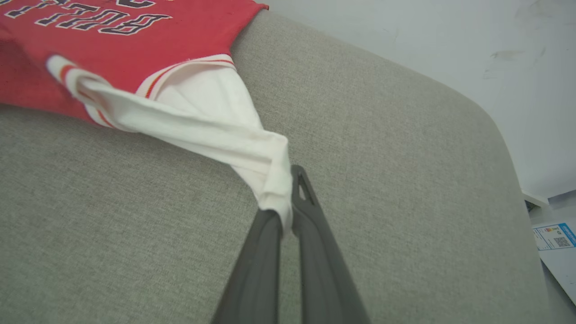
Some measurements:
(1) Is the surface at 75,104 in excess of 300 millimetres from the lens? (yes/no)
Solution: No
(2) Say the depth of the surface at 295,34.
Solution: Approximately 284 millimetres
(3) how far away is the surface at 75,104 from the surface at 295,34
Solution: Approximately 244 millimetres
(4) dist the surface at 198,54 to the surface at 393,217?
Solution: Approximately 223 millimetres
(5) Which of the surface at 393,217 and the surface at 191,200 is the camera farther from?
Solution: The surface at 393,217
